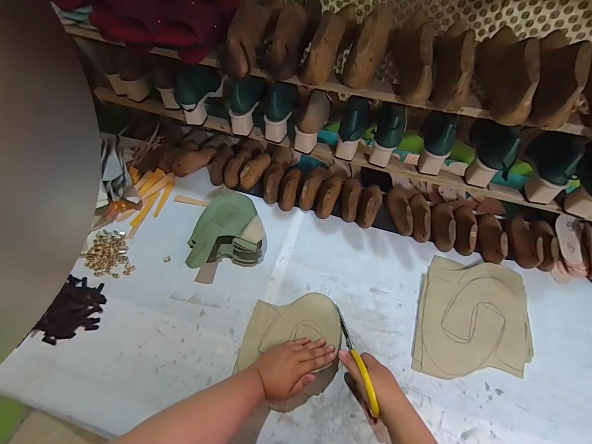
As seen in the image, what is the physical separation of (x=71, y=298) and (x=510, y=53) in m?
1.012

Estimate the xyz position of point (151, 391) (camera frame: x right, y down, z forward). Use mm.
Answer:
(-282, 332, 536)

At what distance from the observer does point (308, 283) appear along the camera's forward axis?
2.119ft

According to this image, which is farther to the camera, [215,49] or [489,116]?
[215,49]

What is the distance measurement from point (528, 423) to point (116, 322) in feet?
2.768

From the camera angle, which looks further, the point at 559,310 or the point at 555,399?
the point at 559,310

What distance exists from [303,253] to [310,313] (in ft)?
0.477

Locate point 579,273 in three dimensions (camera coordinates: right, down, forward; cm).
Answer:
(64.6, 11.7, 62.4)

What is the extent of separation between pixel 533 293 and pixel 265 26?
32.26 inches

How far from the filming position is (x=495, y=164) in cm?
57.5

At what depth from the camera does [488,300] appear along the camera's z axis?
59.7 cm

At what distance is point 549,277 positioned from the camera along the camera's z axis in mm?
630

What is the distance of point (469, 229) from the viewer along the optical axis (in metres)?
0.644

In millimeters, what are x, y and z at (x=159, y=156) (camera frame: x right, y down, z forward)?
(-394, -189, 794)

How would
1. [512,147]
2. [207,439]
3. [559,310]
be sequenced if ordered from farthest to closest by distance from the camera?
[559,310]
[512,147]
[207,439]

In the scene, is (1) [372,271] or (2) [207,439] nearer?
(2) [207,439]

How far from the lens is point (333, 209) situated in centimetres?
74.6

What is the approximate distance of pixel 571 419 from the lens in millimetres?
505

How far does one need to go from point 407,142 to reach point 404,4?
44.8 centimetres

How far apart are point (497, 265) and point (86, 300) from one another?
3.145 feet

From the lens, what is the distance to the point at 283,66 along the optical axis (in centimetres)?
51.2

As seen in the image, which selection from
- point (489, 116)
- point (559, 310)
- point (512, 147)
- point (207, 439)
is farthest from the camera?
point (559, 310)

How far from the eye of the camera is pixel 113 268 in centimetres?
67.4
